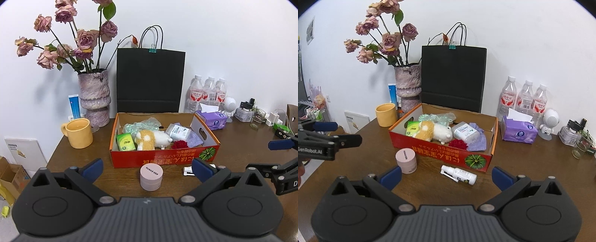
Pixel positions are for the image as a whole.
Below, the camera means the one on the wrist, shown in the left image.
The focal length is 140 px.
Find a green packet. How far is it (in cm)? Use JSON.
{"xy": [125, 142], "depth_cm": 45.1}
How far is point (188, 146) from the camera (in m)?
0.47
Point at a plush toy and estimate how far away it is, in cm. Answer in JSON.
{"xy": [152, 139], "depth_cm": 43.0}
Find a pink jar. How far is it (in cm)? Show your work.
Position in the image: (151, 176)
Opposite edges: (139, 177), (162, 177)
Size in the image = 162 - 139 = 23 px
Real size ≈ 5.3 cm
Depth = focal length · real size / size in the image = 140 · 5.3 / 23 = 32.3 cm
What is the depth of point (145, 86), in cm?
51.3
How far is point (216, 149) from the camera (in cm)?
39.4
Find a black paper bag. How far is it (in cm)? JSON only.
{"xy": [150, 80], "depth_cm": 50.3}
